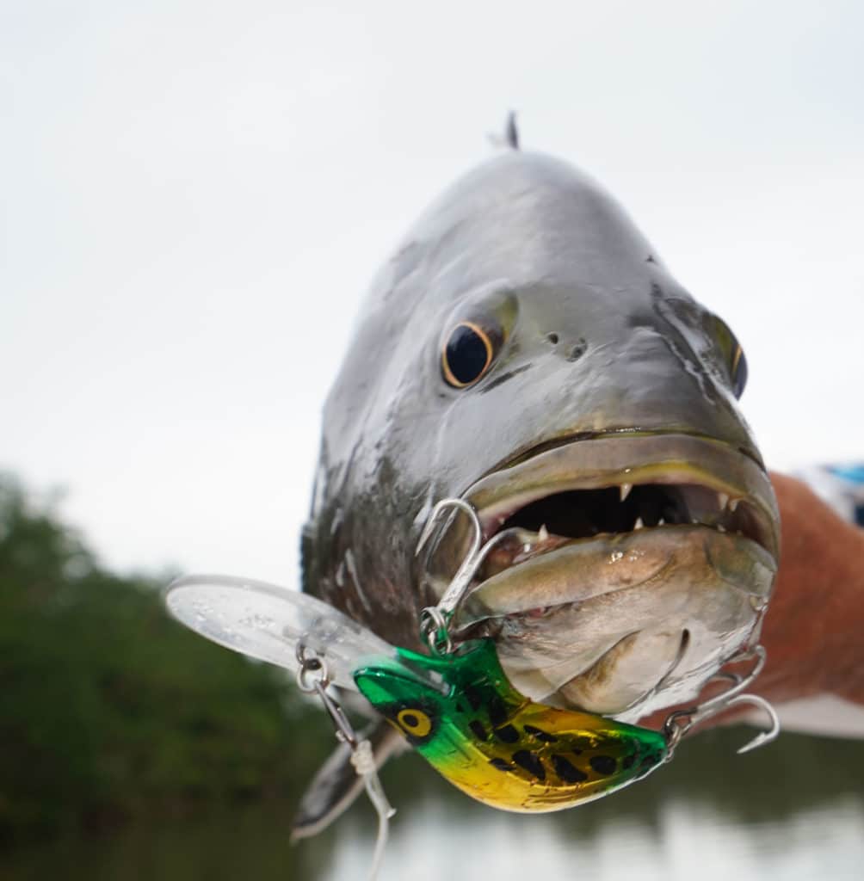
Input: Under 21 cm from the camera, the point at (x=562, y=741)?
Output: no
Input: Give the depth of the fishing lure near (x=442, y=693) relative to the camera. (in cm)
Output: Measured from the camera, the fishing lure near (x=442, y=693) is 31.6 cm away.
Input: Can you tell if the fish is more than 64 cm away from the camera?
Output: no
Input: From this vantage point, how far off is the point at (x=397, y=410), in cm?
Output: The range from the camera to the point at (x=397, y=410) is 38.3 cm.
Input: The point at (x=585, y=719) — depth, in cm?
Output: The point at (x=585, y=719) appears at a camera distance of 31.2 cm.
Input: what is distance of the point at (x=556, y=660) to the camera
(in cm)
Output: The point at (x=556, y=660) has a depth from the camera of 31.0 cm.
